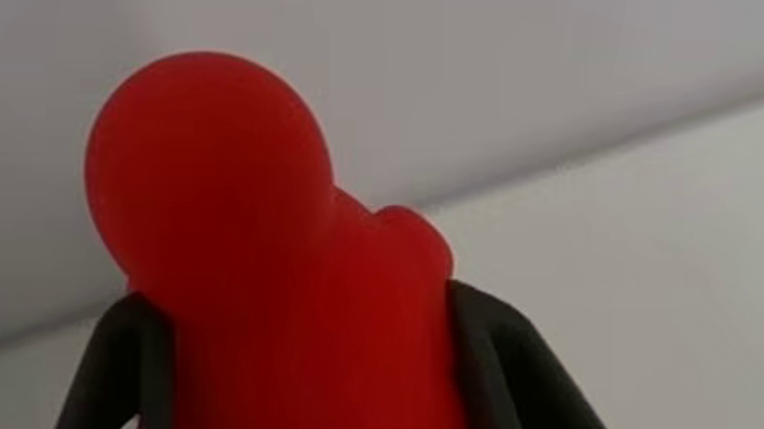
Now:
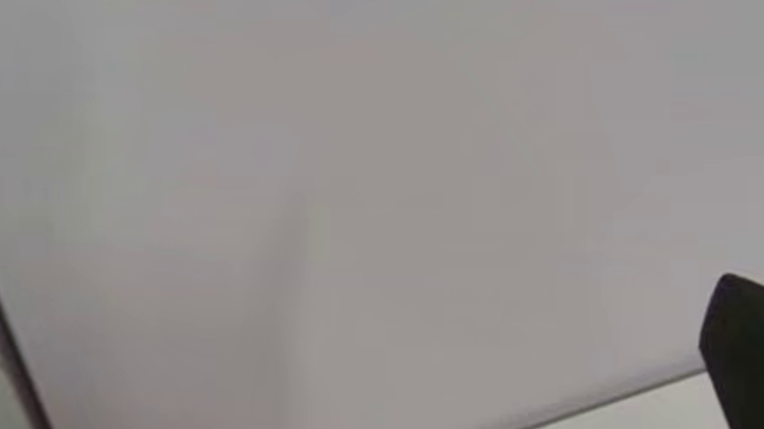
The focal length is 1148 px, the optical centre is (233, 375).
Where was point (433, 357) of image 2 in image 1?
out of view
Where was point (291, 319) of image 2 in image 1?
out of view
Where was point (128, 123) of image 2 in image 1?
out of view
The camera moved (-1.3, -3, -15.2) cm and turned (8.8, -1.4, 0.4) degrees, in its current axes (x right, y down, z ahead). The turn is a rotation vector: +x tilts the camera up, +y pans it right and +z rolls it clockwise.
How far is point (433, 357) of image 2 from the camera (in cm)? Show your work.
In image 1: out of view, so can't triangulate
Depth by eye ≈ 35.2 cm
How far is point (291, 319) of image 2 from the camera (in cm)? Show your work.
In image 1: out of view, so can't triangulate
Depth by eye ≈ 31.9 cm
